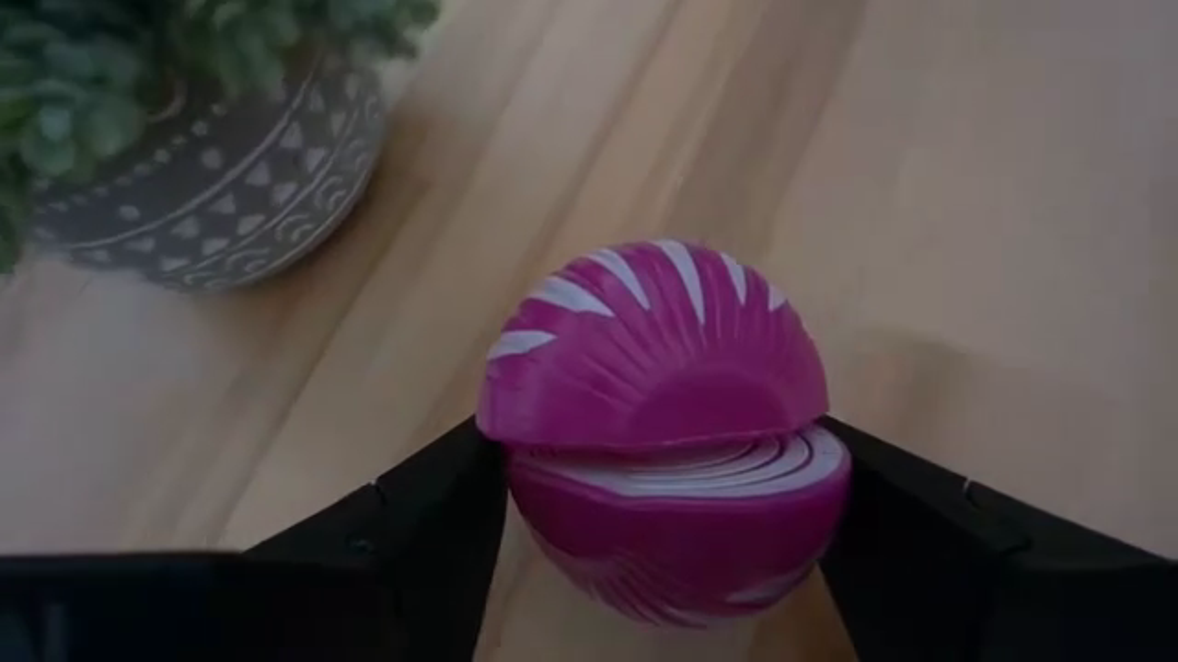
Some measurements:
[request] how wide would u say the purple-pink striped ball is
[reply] 50 millimeters
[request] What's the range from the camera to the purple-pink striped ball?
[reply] 79 millimeters
